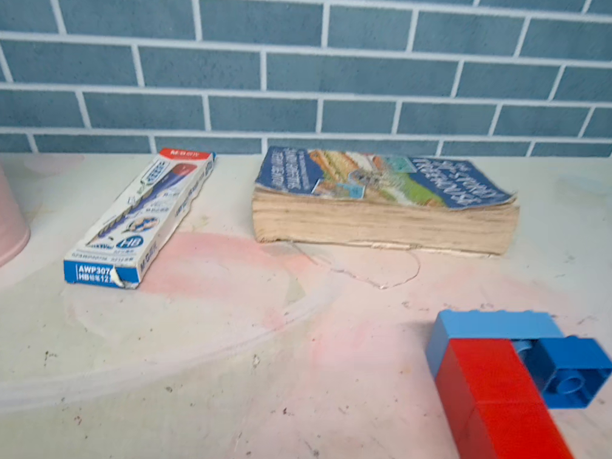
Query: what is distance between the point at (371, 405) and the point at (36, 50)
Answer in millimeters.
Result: 453
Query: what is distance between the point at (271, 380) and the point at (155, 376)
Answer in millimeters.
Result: 61
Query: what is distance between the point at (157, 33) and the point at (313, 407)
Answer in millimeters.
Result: 390
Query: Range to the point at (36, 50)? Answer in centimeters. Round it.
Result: 44
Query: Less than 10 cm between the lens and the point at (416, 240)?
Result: No.
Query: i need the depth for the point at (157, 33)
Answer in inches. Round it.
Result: 18
